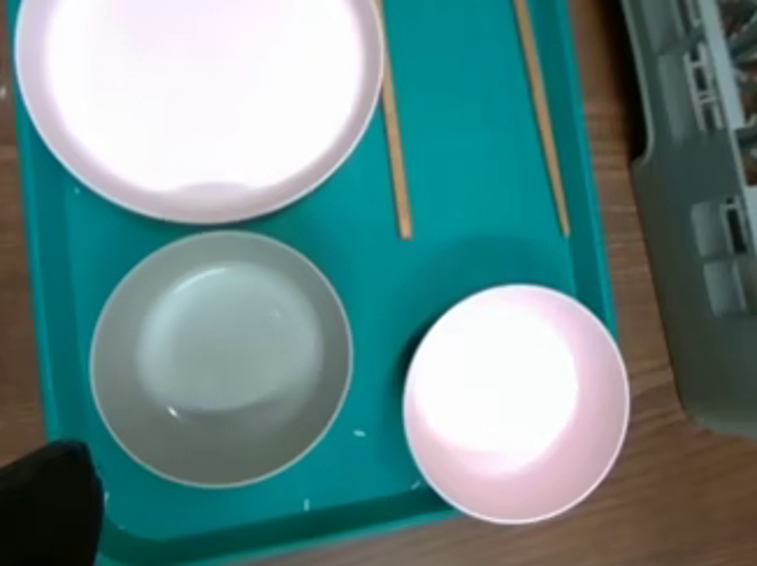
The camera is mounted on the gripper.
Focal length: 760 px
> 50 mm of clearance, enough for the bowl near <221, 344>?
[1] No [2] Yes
1
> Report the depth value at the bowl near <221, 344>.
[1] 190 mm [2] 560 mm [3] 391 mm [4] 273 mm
3
